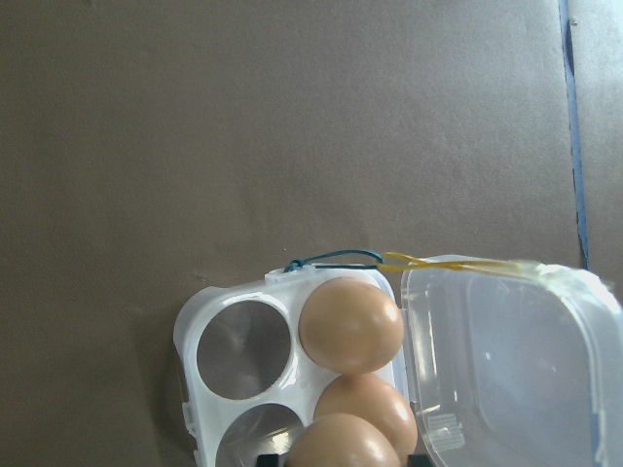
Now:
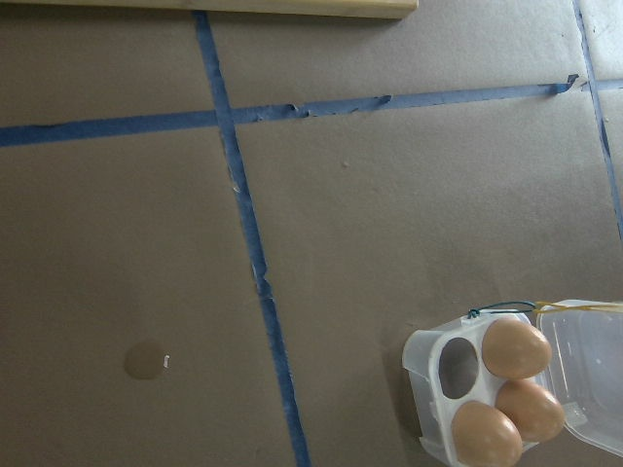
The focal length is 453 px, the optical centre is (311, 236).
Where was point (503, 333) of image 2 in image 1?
[335, 299]
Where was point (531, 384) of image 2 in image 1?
[374, 383]
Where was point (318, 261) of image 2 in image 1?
[16, 153]
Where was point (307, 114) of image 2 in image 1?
out of view
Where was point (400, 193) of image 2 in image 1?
[201, 65]
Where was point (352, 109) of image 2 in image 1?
out of view
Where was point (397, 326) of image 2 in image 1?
[173, 276]
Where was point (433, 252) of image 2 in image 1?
[256, 168]
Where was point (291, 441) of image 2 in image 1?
out of view
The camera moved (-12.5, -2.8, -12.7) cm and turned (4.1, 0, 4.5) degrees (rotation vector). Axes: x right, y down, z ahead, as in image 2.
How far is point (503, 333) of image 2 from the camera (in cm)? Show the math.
Match in image 1: (335, 299)
Lens distortion: small
With the camera's turn undone = (335, 299) rotated by (-4.1, 0, -4.5) degrees = (342, 330)
Parallax in x = 342 − 503 = -161 px
Pixels from centre = 342 − 311 = 31 px
Depth = (focal length × move right − pixels from centre × move ahead) / parallax = (453 × (-12.5) − 31 × (-12.7)) / (-161) = (-5662.5 − (-393.7)) / (-161) = -5268.8 / (-161) = 32.7 cm
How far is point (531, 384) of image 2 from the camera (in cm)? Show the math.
Match in image 1: (374, 383)
Lens distortion: small
With the camera's turn undone = (374, 383) rotated by (-4.1, 0, -4.5) degrees = (389, 414)
Parallax in x = 389 − 531 = -142 px
Pixels from centre = 389 − 311 = 78 px
Depth = (focal length × move right − pixels from centre × move ahead) / parallax = (453 × (-12.5) − 78 × (-12.7)) / (-142) = (-5662.5 − (-990.6)) / (-142) = -4671.9 / (-142) = 32.9 cm
